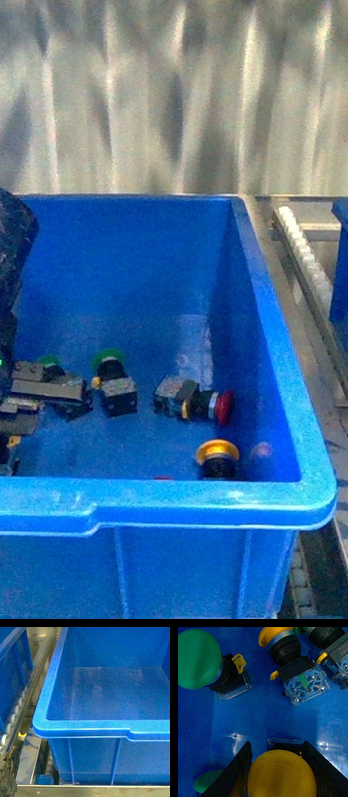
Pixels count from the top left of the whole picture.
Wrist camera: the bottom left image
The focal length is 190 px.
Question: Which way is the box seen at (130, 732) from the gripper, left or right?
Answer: right

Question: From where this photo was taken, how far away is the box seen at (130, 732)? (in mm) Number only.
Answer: 215

